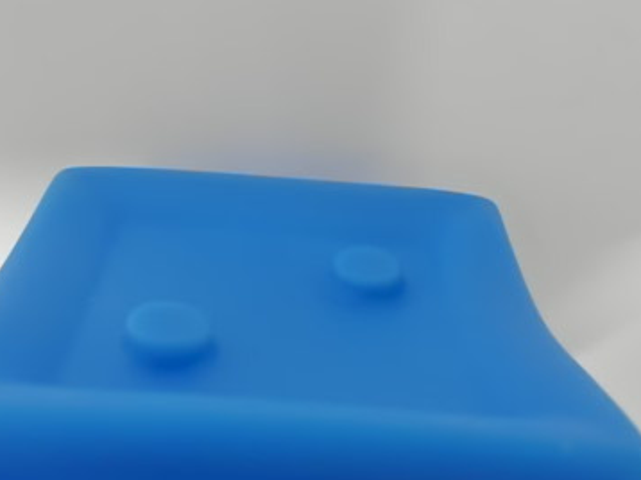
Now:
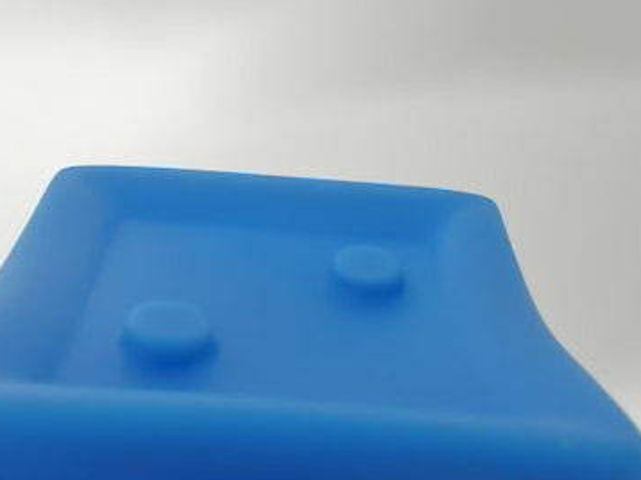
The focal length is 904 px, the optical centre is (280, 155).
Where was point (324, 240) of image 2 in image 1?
moved
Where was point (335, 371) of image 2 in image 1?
moved
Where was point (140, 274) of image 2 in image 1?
moved
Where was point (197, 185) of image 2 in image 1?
moved
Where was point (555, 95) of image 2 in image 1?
out of view
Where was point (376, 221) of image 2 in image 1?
moved
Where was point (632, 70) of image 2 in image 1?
out of view
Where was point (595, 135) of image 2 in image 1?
out of view
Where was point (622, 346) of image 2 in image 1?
out of view
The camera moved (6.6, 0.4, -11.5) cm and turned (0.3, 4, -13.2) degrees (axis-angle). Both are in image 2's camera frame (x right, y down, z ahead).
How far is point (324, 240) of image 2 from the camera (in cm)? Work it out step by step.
Match in image 1: it moved, so can't triangulate
Depth ≈ 10.3 cm
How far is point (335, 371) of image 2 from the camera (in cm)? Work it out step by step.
Match in image 1: it moved, so can't triangulate
Depth ≈ 7.9 cm
